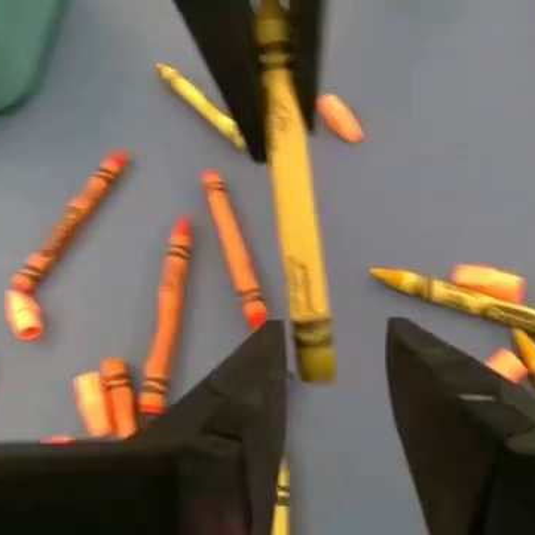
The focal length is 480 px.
(1) Suppose the image is mirrored so that its top and bottom trade places. Is the orange crayon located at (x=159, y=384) then on the right or left side?
Solution: left
(2) When the orange crayon is dragged toward the photo's centre, which side of it trails, left or right?
Solution: left
